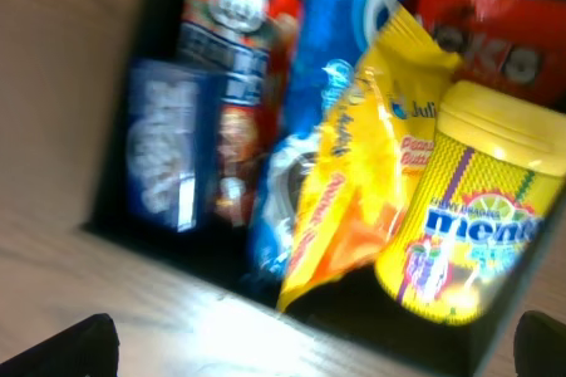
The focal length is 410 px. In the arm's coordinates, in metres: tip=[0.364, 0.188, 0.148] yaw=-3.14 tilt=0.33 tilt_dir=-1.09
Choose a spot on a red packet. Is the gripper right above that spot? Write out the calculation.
Red packet: at (502, 34)
Going straight down, the gripper lands at: (338, 256)
Error right in the image ≈ 0.068 m
Error up in the image ≈ 0.094 m
Image right, in the arm's axes = (cos(yaw), sin(yaw)) = (cos(-3.14), sin(-3.14)) = (-1.000, -0.002)
Image up, in the arm's axes = (-sin(yaw), cos(yaw)) = (0.002, -1.000)
Move = error right × image right + error up × image up = 0.068 × (-1.000, -0.002) + 0.094 × (0.002, -1.000) = (-0.068, -0.094) m
Goal = tip + move = (0.364, 0.188) + (-0.068, -0.094) = (0.296, 0.094) m
Distance to move = √((-0.068)² + (-0.094)²) = 0.116 m
Lined up (within 0.02 m)? 0.116 ≥ 0.02, so no
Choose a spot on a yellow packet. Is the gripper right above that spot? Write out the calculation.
Yellow packet: at (350, 186)
Going straight down, the gripper lands at: (338, 256)
Error right in the image ≈ 0.004 m
Error up in the image ≈ 0.029 m
Image right, in the arm's axes = (cos(yaw), sin(yaw)) = (cos(-3.14), sin(-3.14)) = (-1.000, -0.002)
Image up, in the arm's axes = (-sin(yaw), cos(yaw)) = (0.002, -1.000)
Move = error right × image right + error up × image up = 0.004 × (-1.000, -0.002) + 0.029 × (0.002, -1.000) = (-0.004, -0.029) m
Goal = tip + move = (0.364, 0.188) + (-0.004, -0.029) = (0.360, 0.159) m
Distance to move = √((-0.004)² + (-0.029)²) = 0.029 m
Lined up (within 0.02 m)? 0.029 ≥ 0.02, so no
